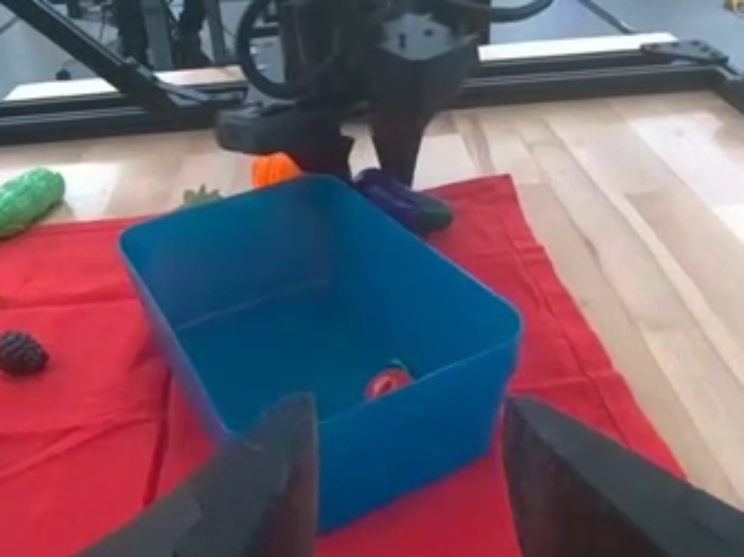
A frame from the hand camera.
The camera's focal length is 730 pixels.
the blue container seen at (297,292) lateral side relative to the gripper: left
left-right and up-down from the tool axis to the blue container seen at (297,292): 0.041 meters to the left and 0.083 meters down
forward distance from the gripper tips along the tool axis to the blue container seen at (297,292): 0.320 meters
